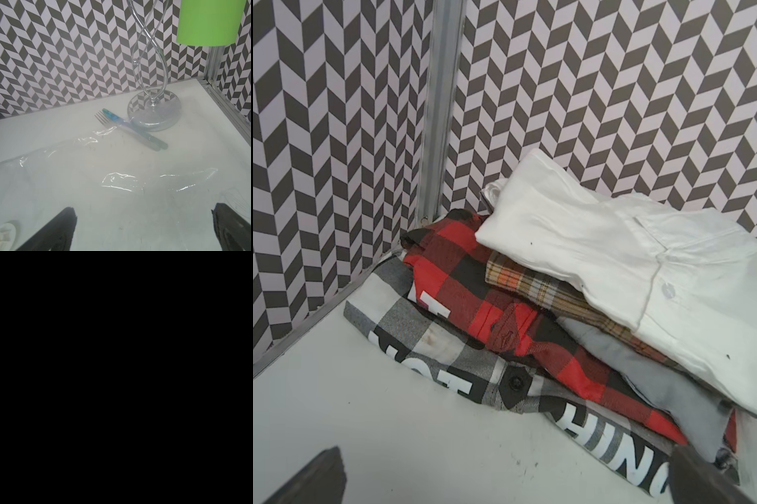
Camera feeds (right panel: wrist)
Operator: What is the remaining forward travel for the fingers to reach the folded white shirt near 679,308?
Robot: Around 0.135m.
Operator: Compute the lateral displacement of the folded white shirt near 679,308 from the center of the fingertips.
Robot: 0.150m to the right.
